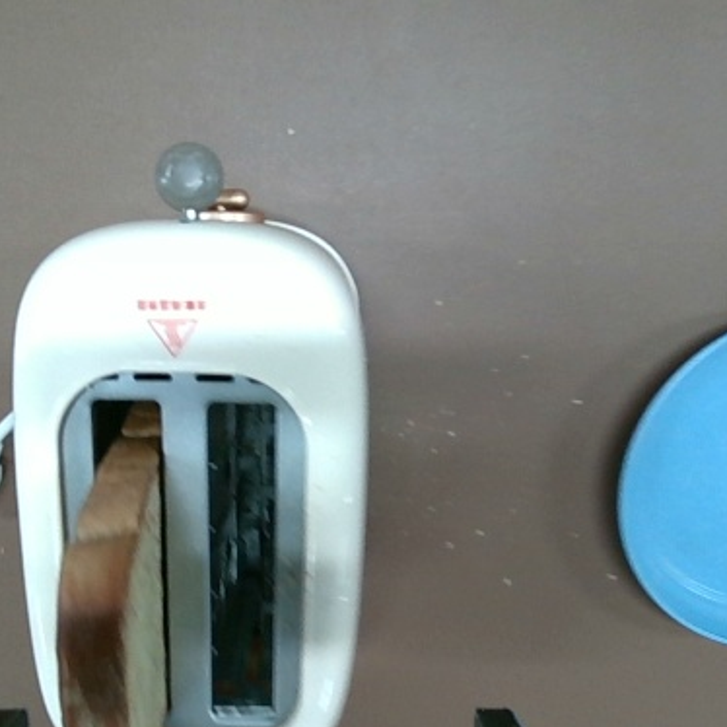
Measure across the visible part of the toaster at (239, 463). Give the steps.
True size: about 12.7 cm
Endpoints: (14, 463), (364, 463)
Size in the image = 364 - 14 = 350 px
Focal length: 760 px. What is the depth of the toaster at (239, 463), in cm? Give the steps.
Distance from the camera = focal length * true size / size in the image = 760 * 12.7 / 350 = 27.6 cm
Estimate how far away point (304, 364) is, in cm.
26.2
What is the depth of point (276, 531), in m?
0.282
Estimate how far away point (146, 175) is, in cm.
40.1
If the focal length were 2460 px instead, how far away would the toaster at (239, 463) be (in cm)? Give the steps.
Distance from the camera = focal length * true size / size in the image = 2460 * 12.7 / 350 = 89.3 cm
